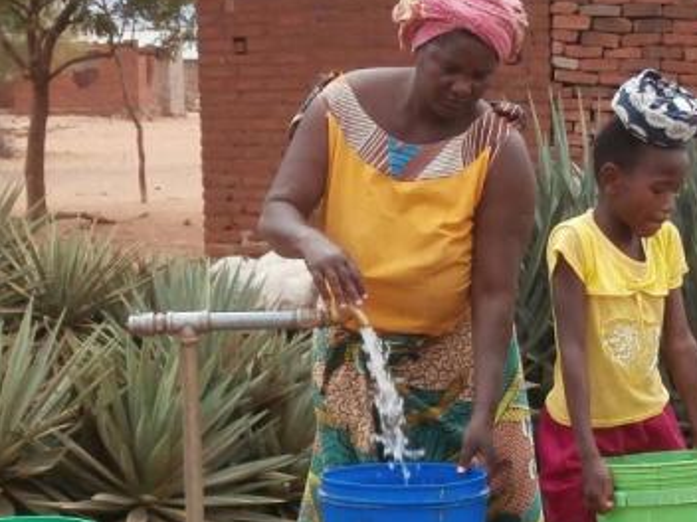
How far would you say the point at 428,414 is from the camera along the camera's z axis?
4357 mm

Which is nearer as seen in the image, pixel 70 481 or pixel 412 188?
pixel 412 188

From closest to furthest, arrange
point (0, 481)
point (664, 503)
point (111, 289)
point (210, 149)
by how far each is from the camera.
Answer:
point (664, 503)
point (0, 481)
point (111, 289)
point (210, 149)

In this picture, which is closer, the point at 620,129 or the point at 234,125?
the point at 620,129

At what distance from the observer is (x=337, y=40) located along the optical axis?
12199 millimetres

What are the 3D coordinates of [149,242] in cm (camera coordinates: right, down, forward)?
(-204, -19, 2074)

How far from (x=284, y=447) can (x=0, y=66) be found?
26723mm

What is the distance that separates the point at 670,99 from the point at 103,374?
3.36m

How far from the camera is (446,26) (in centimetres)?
402

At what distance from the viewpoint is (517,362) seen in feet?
14.4

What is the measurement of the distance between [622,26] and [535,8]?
529 millimetres

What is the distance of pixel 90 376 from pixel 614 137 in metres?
3.39

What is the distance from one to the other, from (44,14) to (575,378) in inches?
850

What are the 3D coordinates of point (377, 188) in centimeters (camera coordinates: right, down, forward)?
(6, -15, 418)

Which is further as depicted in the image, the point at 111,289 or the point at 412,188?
the point at 111,289

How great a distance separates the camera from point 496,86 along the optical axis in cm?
1182

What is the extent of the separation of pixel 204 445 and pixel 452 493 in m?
3.05

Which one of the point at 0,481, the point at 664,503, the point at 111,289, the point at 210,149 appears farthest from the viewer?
the point at 210,149

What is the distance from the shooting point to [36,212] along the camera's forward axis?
33.8 ft

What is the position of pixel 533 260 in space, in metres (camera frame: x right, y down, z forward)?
(0.71, 0.00, 7.69)

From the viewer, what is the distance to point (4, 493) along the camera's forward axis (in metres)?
6.93

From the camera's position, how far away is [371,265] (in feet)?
13.9

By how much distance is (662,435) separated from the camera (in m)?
4.38
